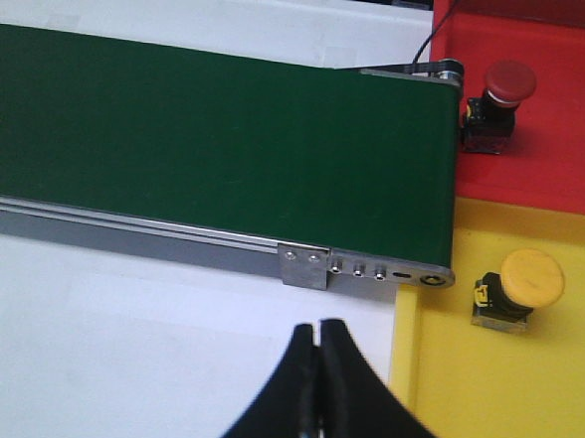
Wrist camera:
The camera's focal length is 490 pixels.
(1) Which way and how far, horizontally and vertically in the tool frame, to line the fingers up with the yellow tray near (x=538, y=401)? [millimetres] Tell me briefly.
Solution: You'd move 146 mm to the right and 157 mm down.
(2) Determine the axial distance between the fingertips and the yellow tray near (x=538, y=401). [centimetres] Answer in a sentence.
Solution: Counting only the direction the gripper points, the yellow tray near (x=538, y=401) is ahead of the jaw tips by 17.4 cm.
